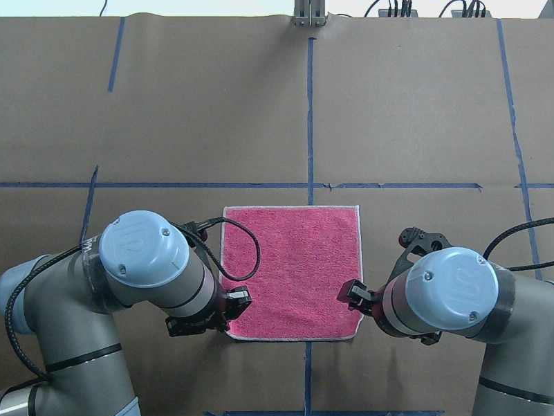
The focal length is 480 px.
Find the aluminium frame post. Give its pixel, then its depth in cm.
(309, 10), 99.2 cm
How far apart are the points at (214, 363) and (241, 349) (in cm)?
4.7
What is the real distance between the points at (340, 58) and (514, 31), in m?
0.378
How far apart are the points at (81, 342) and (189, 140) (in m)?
0.535
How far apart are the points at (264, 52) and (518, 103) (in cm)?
52.8
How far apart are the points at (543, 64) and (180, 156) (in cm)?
75.7
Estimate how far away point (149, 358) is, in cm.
78.6
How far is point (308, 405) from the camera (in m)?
0.761
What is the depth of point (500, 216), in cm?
88.5
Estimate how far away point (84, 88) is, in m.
0.971
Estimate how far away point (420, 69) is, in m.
0.989
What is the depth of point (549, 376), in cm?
46.4
